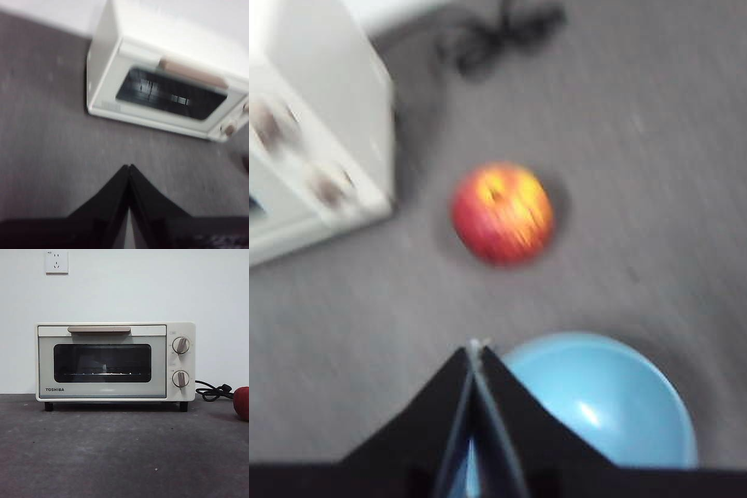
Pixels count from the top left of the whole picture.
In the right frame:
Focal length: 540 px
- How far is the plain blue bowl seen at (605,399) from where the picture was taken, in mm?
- Roughly 333 millimetres
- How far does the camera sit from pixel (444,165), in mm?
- Roughly 526 millimetres
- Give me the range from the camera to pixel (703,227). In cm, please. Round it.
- Roughly 39 centimetres
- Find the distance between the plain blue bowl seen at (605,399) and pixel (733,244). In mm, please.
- Roughly 142 millimetres
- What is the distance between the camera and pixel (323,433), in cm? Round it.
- Roughly 41 centimetres
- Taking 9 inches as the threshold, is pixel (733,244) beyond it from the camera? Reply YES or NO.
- YES
